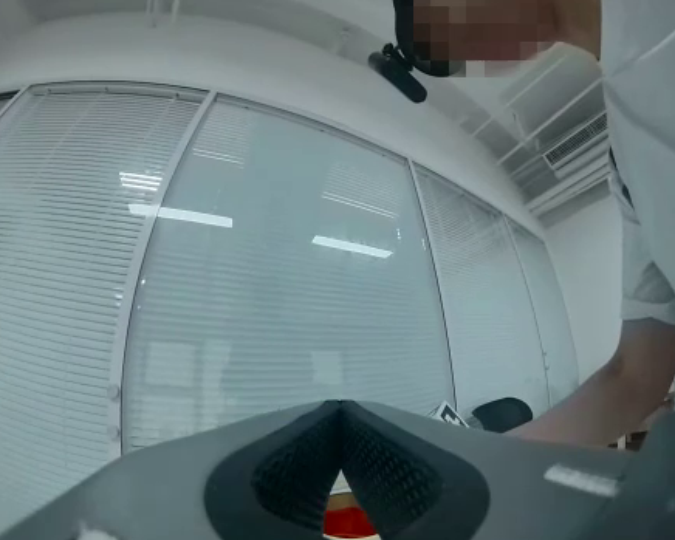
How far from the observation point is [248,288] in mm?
632

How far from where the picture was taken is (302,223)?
0.790m

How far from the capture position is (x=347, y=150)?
1.052 m

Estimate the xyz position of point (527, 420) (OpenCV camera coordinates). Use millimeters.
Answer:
(782, 603, 684)

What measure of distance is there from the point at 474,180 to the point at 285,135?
54.62 inches

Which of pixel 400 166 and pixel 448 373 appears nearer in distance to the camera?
pixel 448 373

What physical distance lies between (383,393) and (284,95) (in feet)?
4.511

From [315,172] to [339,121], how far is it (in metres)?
0.433

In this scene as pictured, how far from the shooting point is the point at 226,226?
67.2 centimetres

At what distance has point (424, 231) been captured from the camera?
1050 mm

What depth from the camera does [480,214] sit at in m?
1.398

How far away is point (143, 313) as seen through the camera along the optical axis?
48.2cm

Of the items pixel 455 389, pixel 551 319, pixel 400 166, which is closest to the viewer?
pixel 455 389

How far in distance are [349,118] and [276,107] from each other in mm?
402

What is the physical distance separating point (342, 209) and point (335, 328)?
458 millimetres

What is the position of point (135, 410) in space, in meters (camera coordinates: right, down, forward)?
(-0.476, 0.320, 0.387)

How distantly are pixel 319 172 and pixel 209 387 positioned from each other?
0.842m

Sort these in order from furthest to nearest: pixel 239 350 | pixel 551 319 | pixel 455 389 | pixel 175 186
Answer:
pixel 551 319 > pixel 455 389 > pixel 175 186 > pixel 239 350

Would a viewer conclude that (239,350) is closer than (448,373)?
Yes

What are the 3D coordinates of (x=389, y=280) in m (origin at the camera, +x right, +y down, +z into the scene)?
(0.191, 0.039, 0.848)

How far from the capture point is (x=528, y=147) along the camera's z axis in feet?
6.102

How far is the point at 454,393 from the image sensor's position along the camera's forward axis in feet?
2.526

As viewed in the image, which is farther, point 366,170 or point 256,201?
point 366,170
